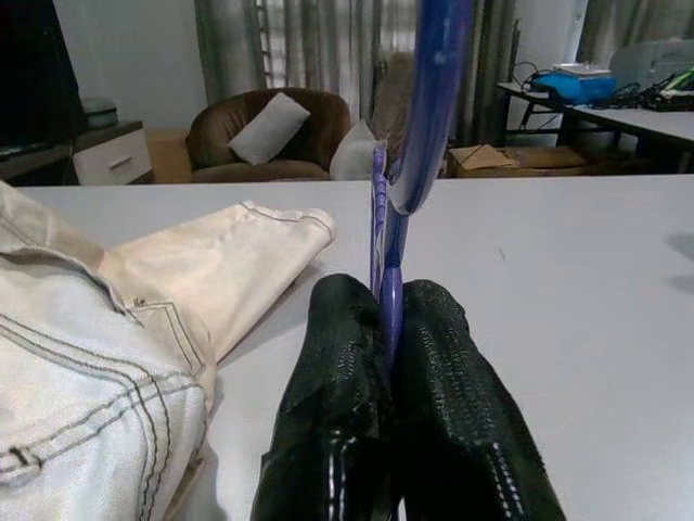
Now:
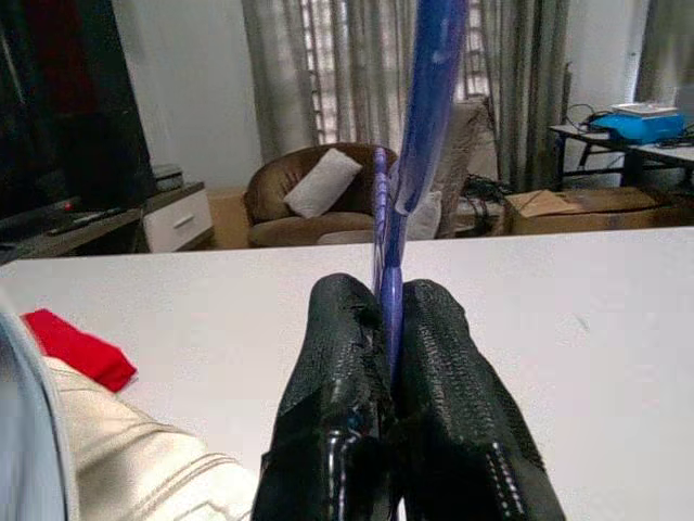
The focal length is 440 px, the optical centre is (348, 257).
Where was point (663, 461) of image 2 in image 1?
[554, 363]
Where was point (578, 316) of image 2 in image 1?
[501, 250]
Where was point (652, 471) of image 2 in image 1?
[544, 370]
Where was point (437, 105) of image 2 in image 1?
on the gripper
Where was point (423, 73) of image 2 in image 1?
on the gripper
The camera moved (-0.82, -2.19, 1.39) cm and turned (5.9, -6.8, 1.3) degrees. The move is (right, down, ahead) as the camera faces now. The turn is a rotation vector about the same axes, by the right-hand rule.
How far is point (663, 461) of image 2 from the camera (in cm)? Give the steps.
In image 1: (554, 363)
Lens distortion: small
Corrected for the turn = (554, 363) rotated by (-5.9, 6.8, -1.3) degrees = (633, 416)
Shift in y = 416 - 461 = -45 px
Pixels from centre = 416 - 257 = 159 px
Depth = (focal length × move down - pixels from centre × move ahead) / shift = (440 × (-2.19) - 159 × 1.39) / (-45) = (-963.6 - 221.01) / (-45) = -1184.61 / (-45) = 26.3 cm
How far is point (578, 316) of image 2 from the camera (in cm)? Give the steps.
In image 1: (501, 250)
Lens distortion: small
Corrected for the turn = (501, 250) rotated by (-5.9, 6.8, -1.3) degrees = (563, 292)
Shift in y = 292 - 316 = -24 px
Pixels from centre = 292 - 257 = 35 px
Depth = (focal length × move down - pixels from centre × move ahead) / shift = (440 × (-2.19) - 35 × 1.39) / (-24) = (-963.6 - 48.65) / (-24) = -1012.25 / (-24) = 42.2 cm
